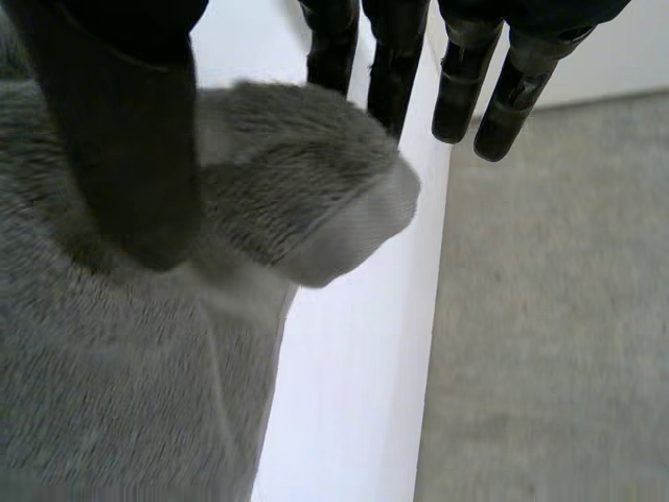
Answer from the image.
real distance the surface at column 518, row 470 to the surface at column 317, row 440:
36.5 cm
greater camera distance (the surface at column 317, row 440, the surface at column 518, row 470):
the surface at column 518, row 470
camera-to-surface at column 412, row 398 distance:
58.9 cm
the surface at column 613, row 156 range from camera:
71.0 cm
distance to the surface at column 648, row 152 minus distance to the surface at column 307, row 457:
35.1 cm
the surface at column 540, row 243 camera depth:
69.0 cm
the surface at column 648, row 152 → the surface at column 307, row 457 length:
73.6 cm
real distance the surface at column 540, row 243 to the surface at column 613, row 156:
20.6 cm
